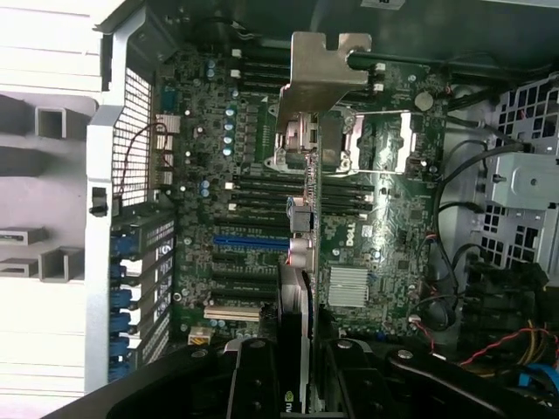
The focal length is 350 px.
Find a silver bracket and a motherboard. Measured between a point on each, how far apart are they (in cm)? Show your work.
Silver bracket: at (323, 78), depth ≈ 10.4 cm
Motherboard: at (225, 179), depth ≈ 37.2 cm
Offset across the image ≈ 7.1 cm
Depth offset = 37.2 - 10.4 = 26.8 cm
Distance = √(offset across the image² + depth offset²) = √(7.1² + 26.8²) = 27.7 cm
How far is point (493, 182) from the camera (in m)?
0.302
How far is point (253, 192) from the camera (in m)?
0.373
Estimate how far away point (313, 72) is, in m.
0.104
